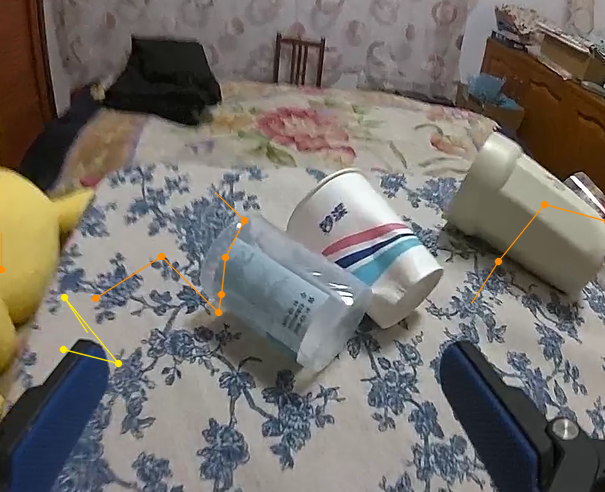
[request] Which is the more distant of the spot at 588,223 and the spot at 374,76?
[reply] spot at 374,76
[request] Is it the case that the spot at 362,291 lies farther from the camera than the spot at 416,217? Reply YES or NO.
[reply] NO.
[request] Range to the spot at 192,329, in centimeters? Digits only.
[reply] 22.6
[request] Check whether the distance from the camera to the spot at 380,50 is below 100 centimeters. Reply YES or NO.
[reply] NO.
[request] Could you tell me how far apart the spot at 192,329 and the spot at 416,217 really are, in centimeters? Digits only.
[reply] 21.6
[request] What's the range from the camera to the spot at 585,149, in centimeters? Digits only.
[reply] 133.6
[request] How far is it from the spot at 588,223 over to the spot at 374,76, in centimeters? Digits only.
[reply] 197.8
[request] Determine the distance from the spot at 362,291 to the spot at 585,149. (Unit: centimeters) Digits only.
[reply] 168.6
